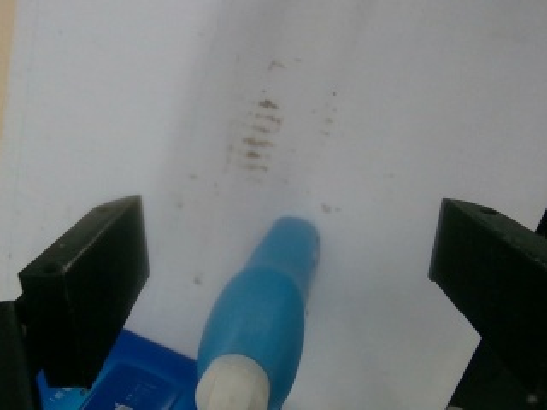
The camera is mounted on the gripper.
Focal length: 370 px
Q1. Need depth of the bottle from the camera. Write "none" for anything that's not in the picture.
A1. 181 mm from the camera.

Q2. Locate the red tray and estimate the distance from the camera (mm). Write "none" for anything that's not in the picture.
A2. none

